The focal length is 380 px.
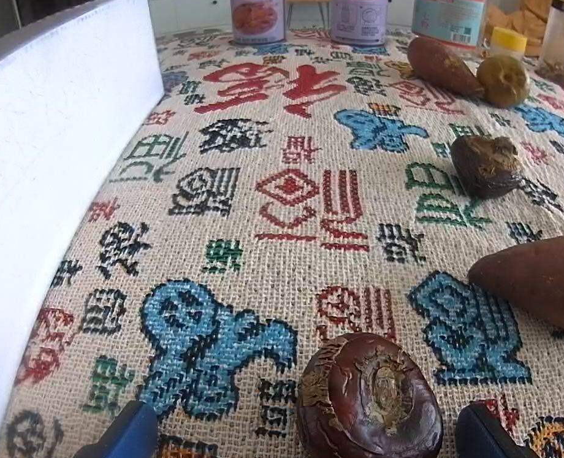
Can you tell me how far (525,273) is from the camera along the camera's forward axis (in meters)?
0.118

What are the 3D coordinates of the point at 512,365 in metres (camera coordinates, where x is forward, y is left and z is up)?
(0.114, -0.085, -0.047)

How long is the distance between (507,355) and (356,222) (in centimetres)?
8.8

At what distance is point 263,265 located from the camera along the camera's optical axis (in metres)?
0.154

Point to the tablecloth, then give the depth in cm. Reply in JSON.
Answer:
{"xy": [284, 240], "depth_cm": 16.4}

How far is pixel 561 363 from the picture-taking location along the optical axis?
11.1cm

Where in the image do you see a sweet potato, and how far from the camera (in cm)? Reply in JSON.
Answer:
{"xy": [563, 284], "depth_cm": 10.7}

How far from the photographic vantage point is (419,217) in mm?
173

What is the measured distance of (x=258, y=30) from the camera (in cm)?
40.0

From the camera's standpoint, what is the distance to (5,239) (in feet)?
0.406

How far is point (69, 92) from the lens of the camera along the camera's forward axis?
167 millimetres

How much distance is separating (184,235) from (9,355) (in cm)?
9.6

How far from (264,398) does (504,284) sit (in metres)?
0.097

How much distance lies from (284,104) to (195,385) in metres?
0.215

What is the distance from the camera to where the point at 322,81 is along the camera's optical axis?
30.8 cm

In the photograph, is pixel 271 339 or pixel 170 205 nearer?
pixel 271 339

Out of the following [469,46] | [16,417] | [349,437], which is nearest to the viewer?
[349,437]

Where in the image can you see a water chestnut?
(368, 409)

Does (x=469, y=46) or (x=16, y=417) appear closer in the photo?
(x=16, y=417)

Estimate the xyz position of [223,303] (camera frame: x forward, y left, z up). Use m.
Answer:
(0.142, 0.023, -0.028)
